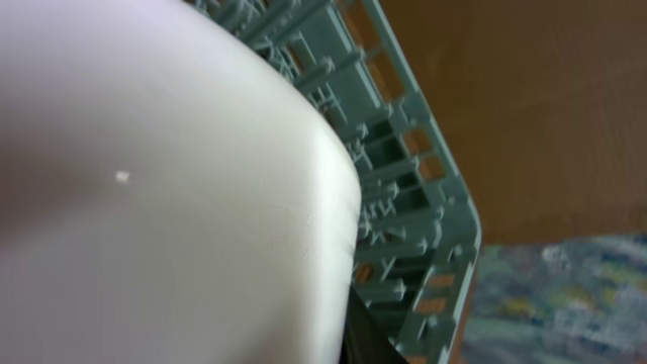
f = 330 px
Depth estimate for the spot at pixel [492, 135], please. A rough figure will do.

18 in

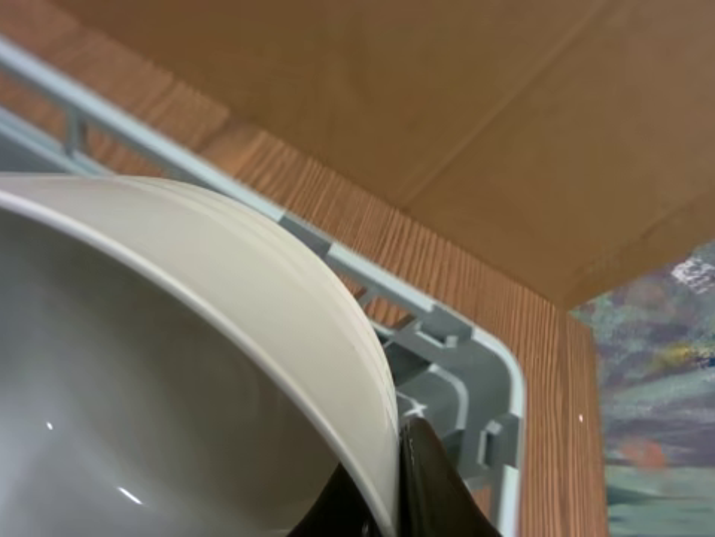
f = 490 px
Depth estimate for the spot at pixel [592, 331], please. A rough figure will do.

19 in

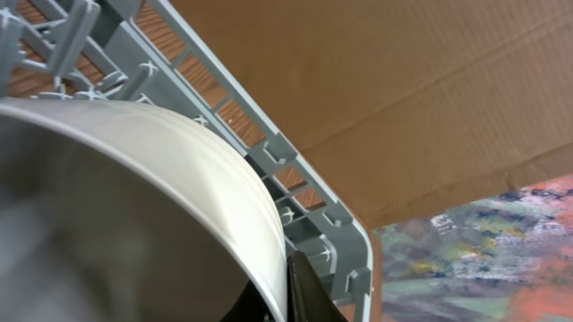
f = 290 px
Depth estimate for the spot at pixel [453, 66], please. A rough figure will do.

13 in

